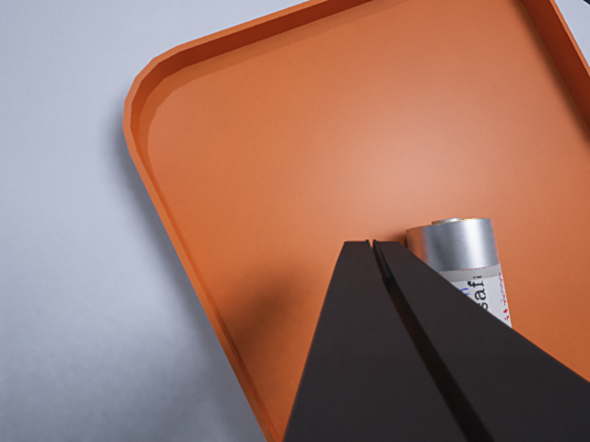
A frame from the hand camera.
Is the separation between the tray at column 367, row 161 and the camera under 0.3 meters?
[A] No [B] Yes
[B]
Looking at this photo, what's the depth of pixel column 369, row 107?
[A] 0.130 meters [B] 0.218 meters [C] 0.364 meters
[A]
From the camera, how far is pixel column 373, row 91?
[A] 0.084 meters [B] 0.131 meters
[B]
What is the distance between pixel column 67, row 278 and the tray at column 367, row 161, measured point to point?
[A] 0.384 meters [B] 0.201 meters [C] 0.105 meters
[C]
